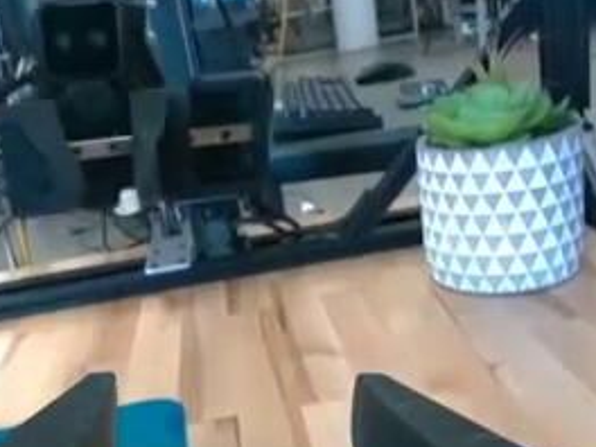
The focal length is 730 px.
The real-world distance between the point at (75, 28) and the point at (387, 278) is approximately forty-five centimetres.
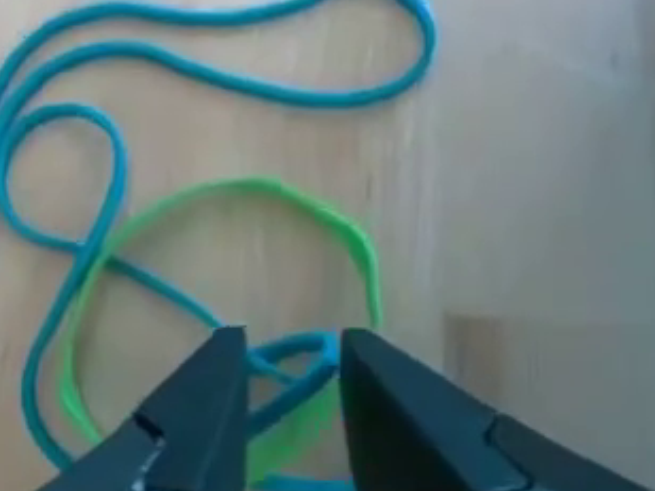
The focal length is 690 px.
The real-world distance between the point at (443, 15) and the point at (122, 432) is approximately twelve centimetres.
